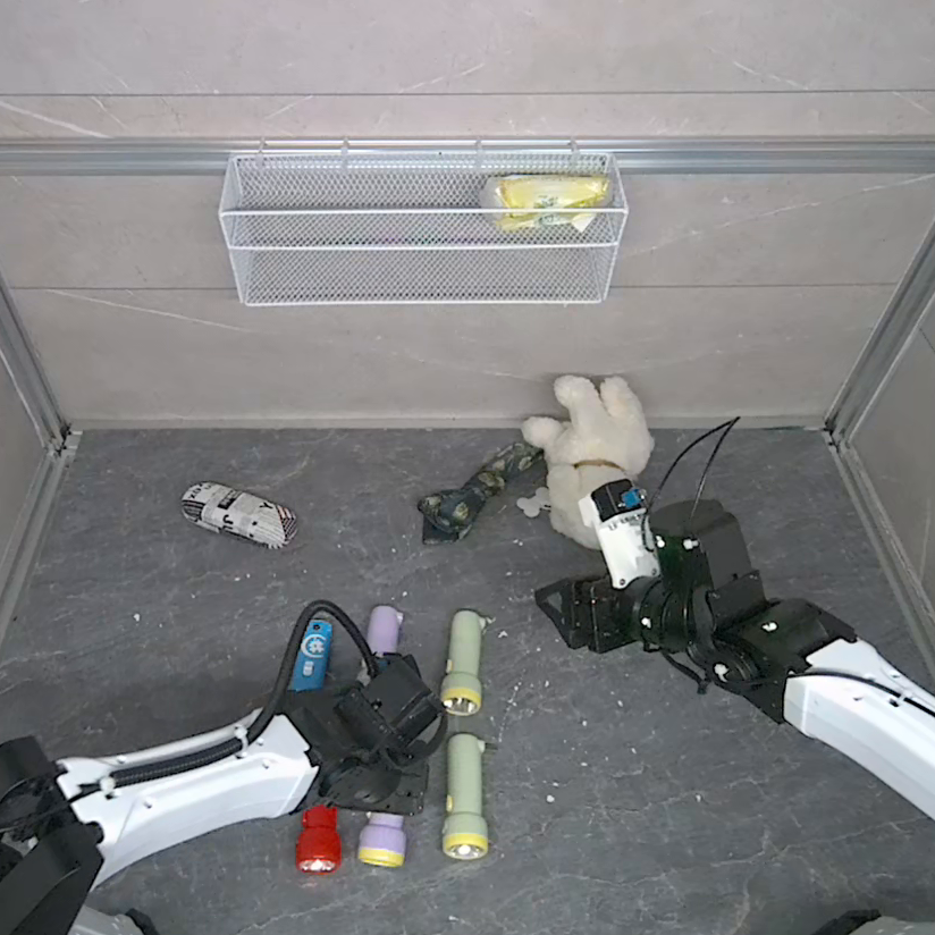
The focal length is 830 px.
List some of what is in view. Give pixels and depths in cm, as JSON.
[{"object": "white wire mesh basket", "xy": [480, 230], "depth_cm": 91.3}, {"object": "yellow packet in basket", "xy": [532, 200], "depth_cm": 86.3}]
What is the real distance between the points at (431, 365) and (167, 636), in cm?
51.8
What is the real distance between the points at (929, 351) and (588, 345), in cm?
44.2
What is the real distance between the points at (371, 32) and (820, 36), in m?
0.464
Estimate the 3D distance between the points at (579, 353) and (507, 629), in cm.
41.5
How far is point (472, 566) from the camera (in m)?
1.078
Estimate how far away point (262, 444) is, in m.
1.216
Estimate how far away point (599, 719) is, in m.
0.941
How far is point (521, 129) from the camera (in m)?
0.929
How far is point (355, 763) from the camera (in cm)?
62.4
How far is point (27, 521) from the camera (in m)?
1.191
